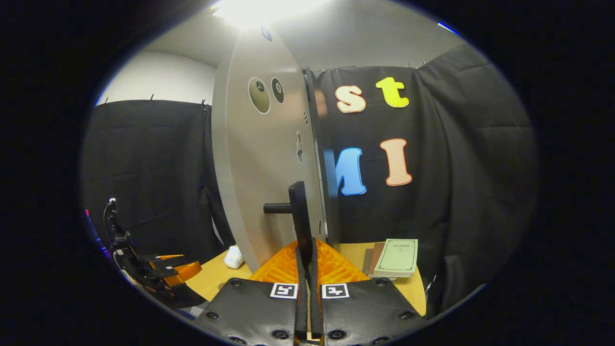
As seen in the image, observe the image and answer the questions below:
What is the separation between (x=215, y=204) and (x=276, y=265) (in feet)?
3.013

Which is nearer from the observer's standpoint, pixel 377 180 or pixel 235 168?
pixel 235 168

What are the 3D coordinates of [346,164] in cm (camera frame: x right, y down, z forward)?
(21.4, -8.1, 84.8)

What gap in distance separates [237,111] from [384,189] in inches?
35.36

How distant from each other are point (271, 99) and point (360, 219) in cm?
89.7

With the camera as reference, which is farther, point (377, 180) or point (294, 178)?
point (377, 180)

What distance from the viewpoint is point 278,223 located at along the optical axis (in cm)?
14.6

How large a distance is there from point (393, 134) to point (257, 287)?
98.0 centimetres

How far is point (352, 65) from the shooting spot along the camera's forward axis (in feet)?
2.756

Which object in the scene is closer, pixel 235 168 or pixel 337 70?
pixel 235 168

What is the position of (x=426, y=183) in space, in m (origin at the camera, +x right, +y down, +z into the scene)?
(0.720, 0.049, 0.731)

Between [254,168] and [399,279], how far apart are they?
0.681 m

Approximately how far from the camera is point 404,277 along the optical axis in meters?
0.388

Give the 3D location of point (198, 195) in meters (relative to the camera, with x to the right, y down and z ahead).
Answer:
(-0.718, 0.142, 0.812)

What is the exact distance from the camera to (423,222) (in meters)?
0.741

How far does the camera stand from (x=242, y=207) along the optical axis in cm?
10.0

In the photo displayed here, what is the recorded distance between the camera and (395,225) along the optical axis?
32.61 inches

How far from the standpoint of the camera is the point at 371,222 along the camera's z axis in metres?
0.862

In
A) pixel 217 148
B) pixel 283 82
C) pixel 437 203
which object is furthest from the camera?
pixel 437 203

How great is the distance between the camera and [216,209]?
82.0cm

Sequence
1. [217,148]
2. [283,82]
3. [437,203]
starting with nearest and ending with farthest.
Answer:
[217,148] → [283,82] → [437,203]

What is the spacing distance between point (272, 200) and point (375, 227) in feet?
3.007

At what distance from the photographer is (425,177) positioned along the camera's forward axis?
737 millimetres
